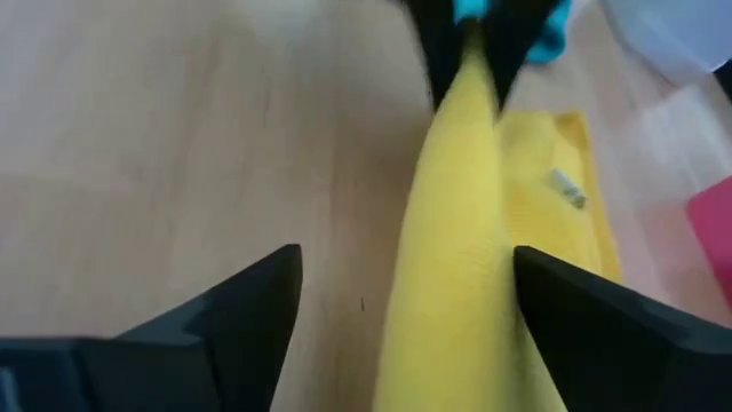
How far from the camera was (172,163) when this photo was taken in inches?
4.57

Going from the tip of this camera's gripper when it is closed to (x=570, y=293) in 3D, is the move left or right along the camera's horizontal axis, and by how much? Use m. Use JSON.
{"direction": "right", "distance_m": 0.032}

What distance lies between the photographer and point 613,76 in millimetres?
305

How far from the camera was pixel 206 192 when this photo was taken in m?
0.12

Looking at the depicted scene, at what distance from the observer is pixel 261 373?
0.276ft

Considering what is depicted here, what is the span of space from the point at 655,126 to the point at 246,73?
0.32 meters

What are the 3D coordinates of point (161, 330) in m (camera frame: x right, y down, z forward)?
(-0.034, 0.020, 0.062)

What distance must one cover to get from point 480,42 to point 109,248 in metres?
0.13

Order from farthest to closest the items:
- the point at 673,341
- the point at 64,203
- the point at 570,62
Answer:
the point at 570,62
the point at 64,203
the point at 673,341

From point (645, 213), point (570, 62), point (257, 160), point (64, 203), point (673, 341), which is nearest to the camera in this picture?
point (673, 341)

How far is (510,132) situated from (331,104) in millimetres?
91

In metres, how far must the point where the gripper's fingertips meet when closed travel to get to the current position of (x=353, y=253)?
0.03

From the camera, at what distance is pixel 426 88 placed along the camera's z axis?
188mm

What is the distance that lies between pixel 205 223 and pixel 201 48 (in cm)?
7.1

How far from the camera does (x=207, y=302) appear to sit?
0.235 feet

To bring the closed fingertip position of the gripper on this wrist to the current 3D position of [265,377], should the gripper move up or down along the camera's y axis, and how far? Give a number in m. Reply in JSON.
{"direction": "down", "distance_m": 0.021}

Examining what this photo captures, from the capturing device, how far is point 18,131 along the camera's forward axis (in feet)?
0.33

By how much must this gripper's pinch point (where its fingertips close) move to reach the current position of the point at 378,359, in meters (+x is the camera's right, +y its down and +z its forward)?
(-0.007, 0.030, 0.009)

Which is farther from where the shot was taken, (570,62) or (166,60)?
(570,62)

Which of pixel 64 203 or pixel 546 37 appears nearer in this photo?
pixel 64 203

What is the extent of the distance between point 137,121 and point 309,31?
0.09 m

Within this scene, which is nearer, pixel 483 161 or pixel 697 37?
pixel 483 161

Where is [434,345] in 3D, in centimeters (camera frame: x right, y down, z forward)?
(1.5, 3.2, 8.6)

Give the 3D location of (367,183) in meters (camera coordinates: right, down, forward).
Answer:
(0.000, -0.009, 0.146)

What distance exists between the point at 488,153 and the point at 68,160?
12.1 cm

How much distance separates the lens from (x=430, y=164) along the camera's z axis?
0.370 ft

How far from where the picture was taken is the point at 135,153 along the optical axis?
0.11 metres
